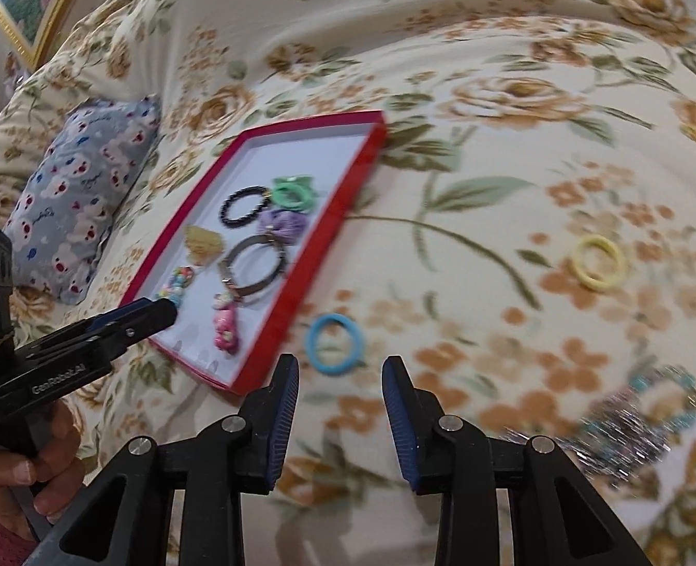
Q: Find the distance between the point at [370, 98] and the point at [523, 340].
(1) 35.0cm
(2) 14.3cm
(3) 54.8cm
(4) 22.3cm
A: 1
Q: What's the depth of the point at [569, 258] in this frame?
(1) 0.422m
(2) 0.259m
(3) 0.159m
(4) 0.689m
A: 3
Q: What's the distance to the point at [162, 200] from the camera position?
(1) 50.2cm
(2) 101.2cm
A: 1
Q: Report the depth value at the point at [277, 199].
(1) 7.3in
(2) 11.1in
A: 2
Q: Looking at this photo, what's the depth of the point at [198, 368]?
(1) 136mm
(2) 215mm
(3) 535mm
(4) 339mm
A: 2
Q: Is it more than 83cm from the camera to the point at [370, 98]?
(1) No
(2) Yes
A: 1
